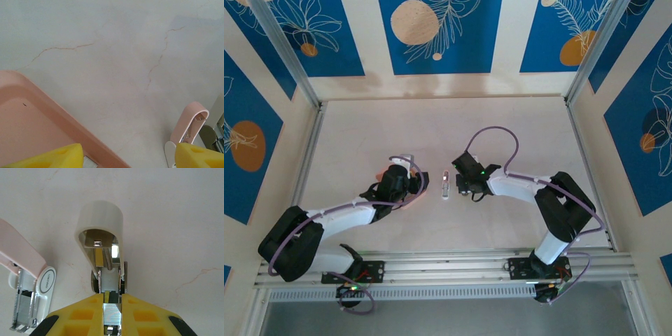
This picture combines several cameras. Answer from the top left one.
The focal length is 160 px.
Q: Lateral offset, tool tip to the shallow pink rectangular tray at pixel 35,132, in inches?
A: Roughly 3.8 inches left for the shallow pink rectangular tray at pixel 35,132.
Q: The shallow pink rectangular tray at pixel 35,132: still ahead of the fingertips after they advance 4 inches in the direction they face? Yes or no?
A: no
